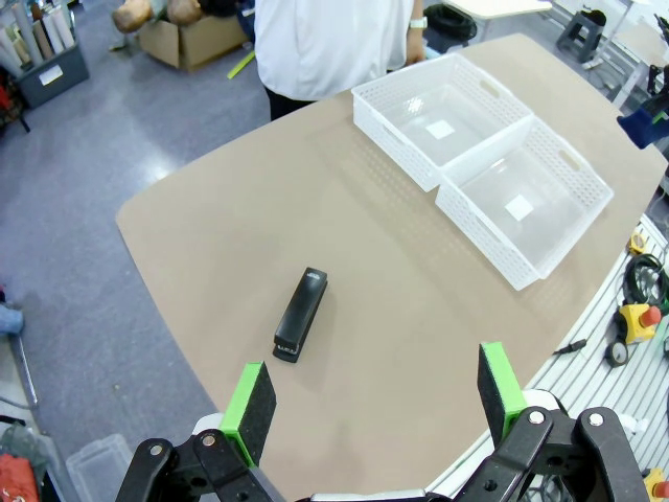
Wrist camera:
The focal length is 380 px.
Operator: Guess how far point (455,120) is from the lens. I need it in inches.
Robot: Roughly 27.2 in.
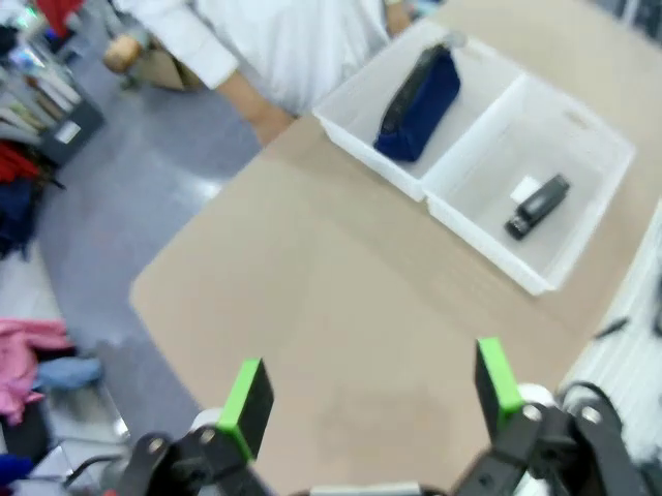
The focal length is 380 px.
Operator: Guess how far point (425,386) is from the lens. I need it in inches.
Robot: Roughly 17.8 in.
